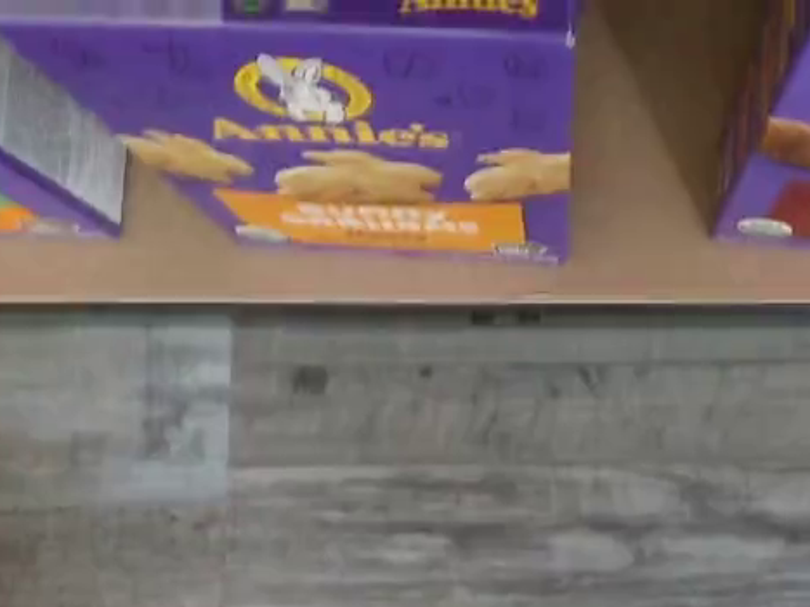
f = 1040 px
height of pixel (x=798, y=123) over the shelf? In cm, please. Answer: ~12.8 centimetres.
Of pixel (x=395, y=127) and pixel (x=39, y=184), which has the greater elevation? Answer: Pixel (x=395, y=127).
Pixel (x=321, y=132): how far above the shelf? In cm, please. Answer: ~14.5 centimetres.
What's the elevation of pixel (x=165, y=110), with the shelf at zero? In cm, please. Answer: ~15.3 centimetres.
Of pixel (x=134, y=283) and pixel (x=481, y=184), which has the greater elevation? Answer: Pixel (x=481, y=184).
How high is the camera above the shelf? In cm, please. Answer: ~43.1 centimetres.
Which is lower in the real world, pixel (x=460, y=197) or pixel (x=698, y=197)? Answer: Pixel (x=698, y=197).
